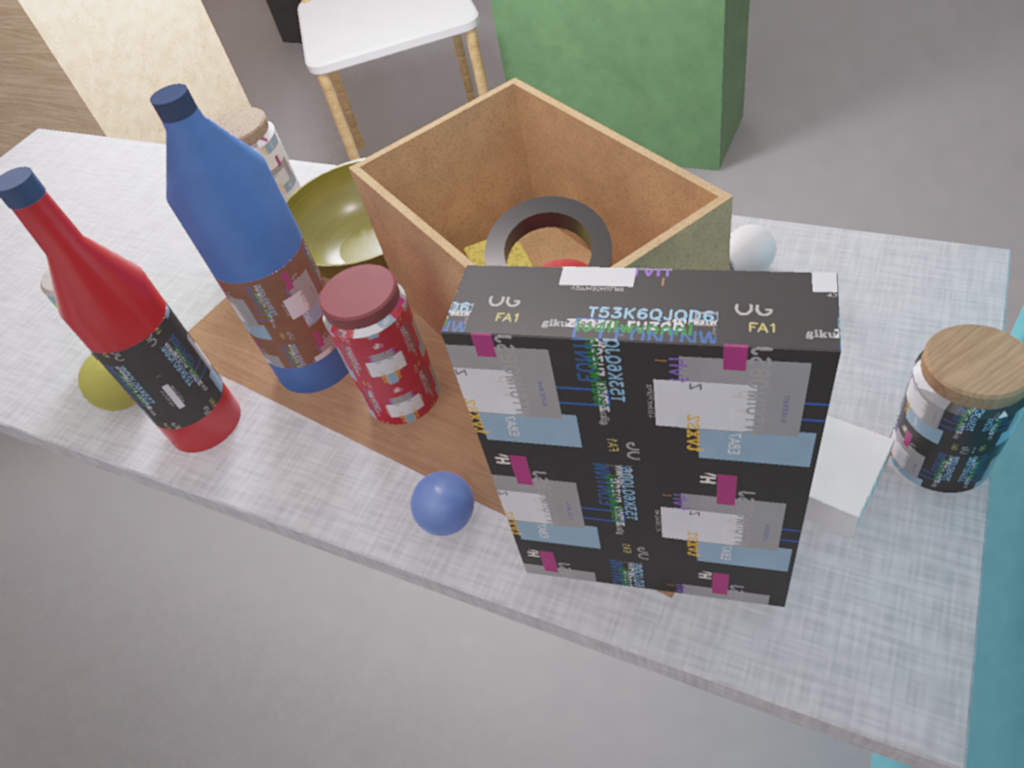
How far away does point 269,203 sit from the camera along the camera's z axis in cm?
64.6

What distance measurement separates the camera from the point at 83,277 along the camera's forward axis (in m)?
0.613

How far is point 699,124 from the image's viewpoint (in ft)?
6.463

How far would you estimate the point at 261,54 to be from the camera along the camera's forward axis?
3.031 meters

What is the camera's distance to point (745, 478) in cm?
44.8

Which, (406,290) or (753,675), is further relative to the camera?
(406,290)

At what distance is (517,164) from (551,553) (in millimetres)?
458

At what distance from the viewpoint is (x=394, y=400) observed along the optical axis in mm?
708

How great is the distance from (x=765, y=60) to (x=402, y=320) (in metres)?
2.132

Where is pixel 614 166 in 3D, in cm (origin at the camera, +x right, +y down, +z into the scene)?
(9.6, -20.3, 71.5)

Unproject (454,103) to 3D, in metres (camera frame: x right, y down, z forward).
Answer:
(-0.189, -0.923, 2.525)

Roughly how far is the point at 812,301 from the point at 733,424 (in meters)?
0.077

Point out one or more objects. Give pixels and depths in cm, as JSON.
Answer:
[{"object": "bottle", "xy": [125, 323], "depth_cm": 64.0}, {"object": "jar", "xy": [959, 408], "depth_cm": 52.8}]

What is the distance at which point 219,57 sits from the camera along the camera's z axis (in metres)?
1.624

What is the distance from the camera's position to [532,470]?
49.5 centimetres

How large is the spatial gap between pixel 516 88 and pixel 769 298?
1.629 feet

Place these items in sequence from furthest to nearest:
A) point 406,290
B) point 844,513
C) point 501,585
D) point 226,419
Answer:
point 406,290
point 226,419
point 501,585
point 844,513
